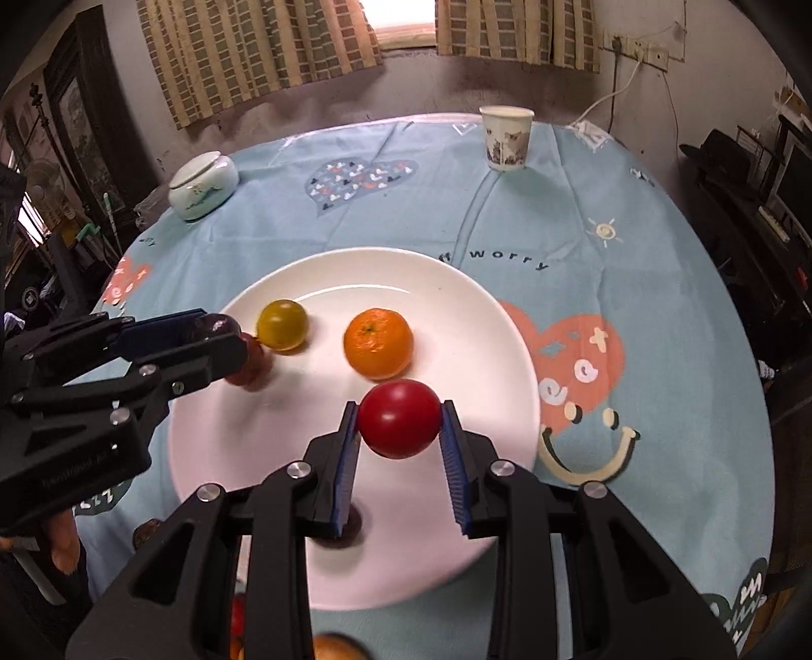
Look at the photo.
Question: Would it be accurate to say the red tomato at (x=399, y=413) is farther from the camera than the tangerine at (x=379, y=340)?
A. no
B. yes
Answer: A

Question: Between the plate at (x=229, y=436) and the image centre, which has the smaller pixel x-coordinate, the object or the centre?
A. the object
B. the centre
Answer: A

